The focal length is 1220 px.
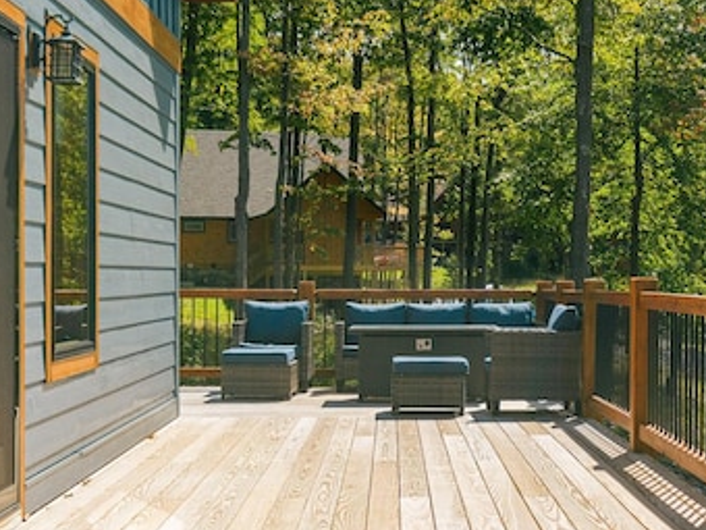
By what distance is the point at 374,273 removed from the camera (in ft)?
109

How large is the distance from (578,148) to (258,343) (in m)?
4.59

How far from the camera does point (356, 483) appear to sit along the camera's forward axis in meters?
6.71

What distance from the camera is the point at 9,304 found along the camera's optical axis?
5.51 m

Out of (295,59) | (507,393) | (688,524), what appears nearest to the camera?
(688,524)

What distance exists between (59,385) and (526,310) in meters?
5.97

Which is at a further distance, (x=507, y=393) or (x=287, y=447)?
(x=507, y=393)

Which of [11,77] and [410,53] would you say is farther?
[410,53]

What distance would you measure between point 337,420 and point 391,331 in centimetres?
130

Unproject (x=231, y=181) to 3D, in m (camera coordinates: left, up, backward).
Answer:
(3.34, 2.29, -33.83)

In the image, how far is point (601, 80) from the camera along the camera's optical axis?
2312 cm

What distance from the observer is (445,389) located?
32.4 feet

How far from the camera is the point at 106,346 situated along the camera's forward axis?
739 cm

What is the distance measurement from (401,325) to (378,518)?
18.8 feet

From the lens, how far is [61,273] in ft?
21.0

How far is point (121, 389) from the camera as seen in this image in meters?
7.83

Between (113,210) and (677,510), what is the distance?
379 centimetres

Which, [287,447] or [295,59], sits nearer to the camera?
[287,447]

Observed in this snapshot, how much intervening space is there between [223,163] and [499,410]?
24932 millimetres

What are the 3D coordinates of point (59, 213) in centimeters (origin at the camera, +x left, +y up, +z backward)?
(151, 27, -637)

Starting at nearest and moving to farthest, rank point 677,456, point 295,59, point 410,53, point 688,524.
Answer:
point 688,524 → point 677,456 → point 295,59 → point 410,53

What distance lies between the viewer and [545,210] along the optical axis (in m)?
26.1

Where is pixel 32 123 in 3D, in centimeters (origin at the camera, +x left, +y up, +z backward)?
(153, 67, -587)
